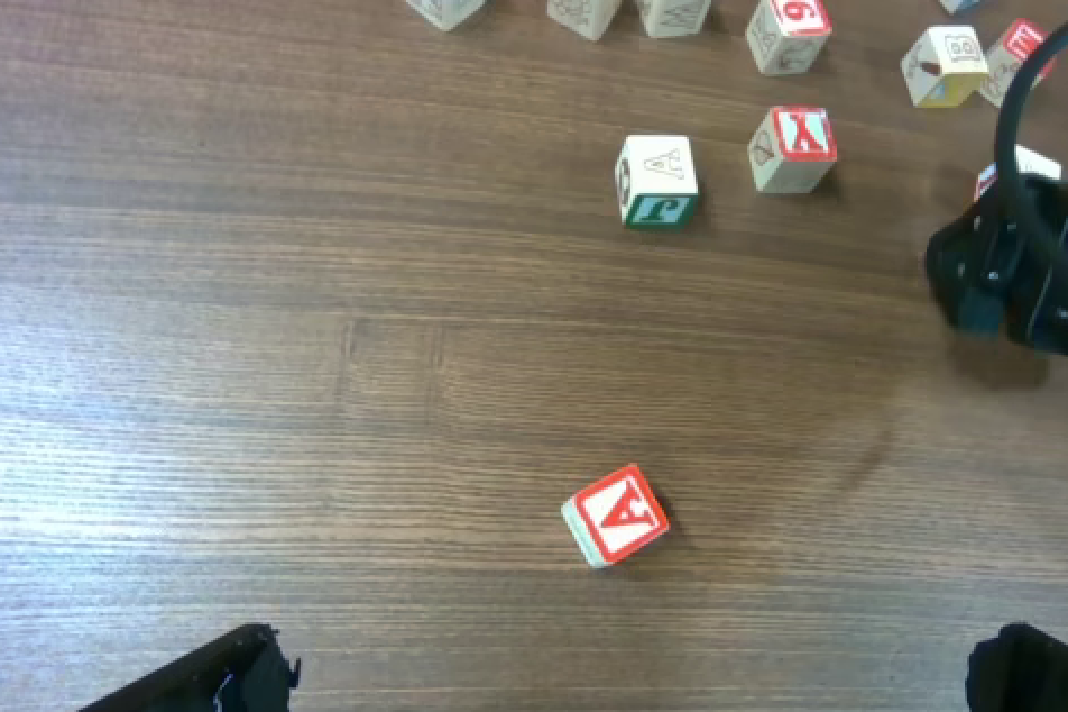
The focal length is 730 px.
With the cream cube at pixel [945, 68] as the reference, the red-faced cube at pixel [618, 519] lies to the left in the picture.
The cream cube at pixel [945, 68] is the target; the vertical direction the red-faced cube at pixel [618, 519] needs to travel in the image is up.
